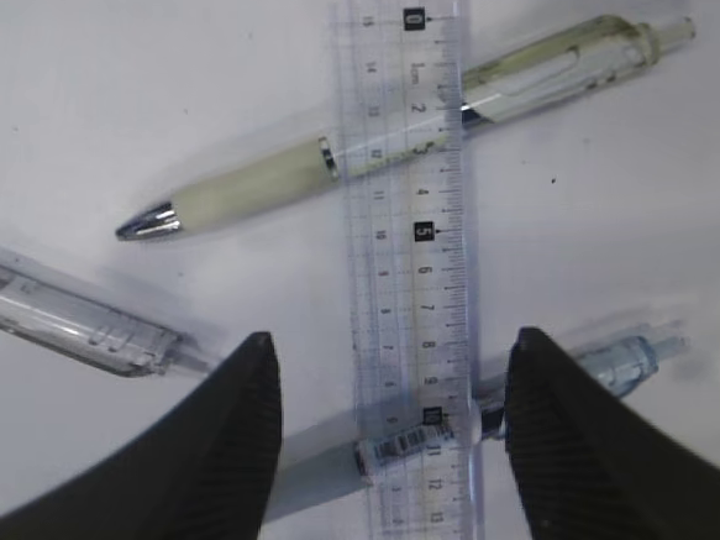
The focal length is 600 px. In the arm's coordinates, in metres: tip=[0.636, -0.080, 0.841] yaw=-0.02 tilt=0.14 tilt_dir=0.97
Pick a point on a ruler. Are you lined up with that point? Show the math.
Ruler: at (410, 257)
Where the gripper would land: (376, 266)
Error right in the picture ≈ 0.009 m
Error up in the picture ≈ 0.002 m
Picture right, in the arm's axes = (cos(yaw), sin(yaw)) = (cos(-0.02), sin(-0.02)) = (1.000, -0.020)
Picture up, in the arm's axes = (-sin(yaw), cos(yaw)) = (0.020, 1.000)
Move = error right × picture right + error up × picture up = 0.009 × (1.000, -0.020) + 0.002 × (0.020, 1.000) = (0.009, 0.002) m
Target = tip + move = (0.636, -0.080) + (0.009, 0.002) = (0.645, -0.078) m
Length of the move = √(0.009² + 0.002²) = 0.009 m
Lined up (within 0.02 m)? 0.009 < 0.02, so yes
